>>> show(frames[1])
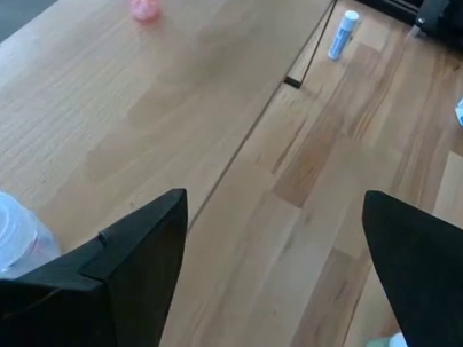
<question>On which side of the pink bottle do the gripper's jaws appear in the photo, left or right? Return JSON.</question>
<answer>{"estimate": "right"}</answer>
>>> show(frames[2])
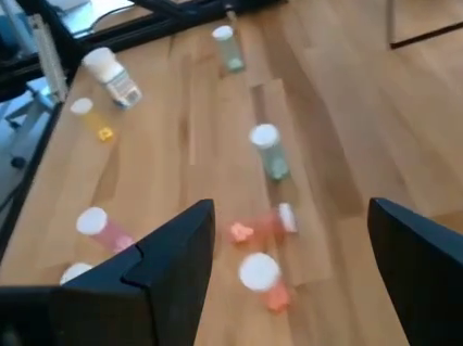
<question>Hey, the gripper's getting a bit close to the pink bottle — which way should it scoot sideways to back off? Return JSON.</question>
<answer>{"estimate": "right"}</answer>
